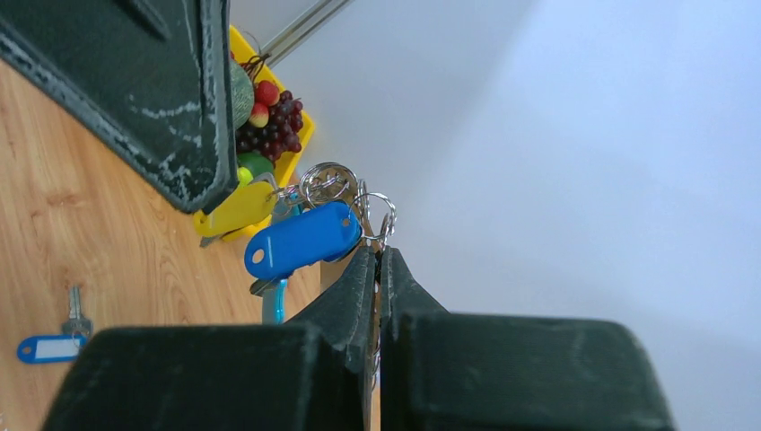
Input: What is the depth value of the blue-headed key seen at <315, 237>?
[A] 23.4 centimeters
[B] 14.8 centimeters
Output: B
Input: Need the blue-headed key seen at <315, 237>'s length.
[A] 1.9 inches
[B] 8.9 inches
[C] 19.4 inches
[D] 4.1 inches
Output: A
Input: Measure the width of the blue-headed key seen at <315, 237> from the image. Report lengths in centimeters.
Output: 2.1 centimeters
